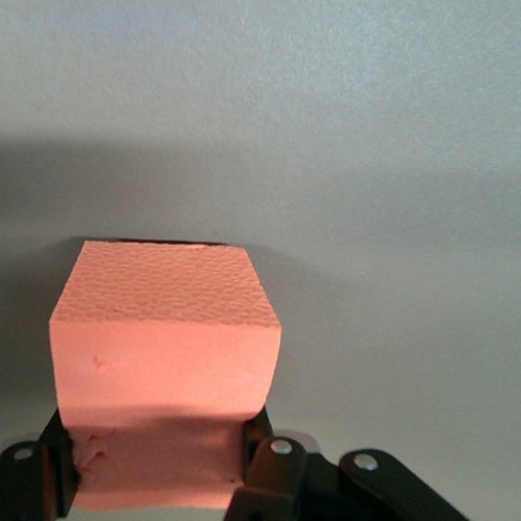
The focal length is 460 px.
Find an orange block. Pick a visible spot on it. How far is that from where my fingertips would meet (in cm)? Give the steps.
Where the fingertips would meet: at (164, 404), depth ≈ 16.4 cm
Orange block: at (163, 329), depth ≈ 11.3 cm
Forward = object depth - fingertip depth = 11.3 - 16.4 = -5.1 cm
Right of the fingertips ≈ 0.3 cm
Down from the fingertips ≈ -3.7 cm
Straight-line distance = √(forward² + right² + down²) = √((-5.1)² + 0.3² + (-3.7)²) = 6.3 cm
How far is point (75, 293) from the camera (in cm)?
12.4
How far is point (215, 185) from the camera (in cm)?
17.9
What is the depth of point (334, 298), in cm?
19.3
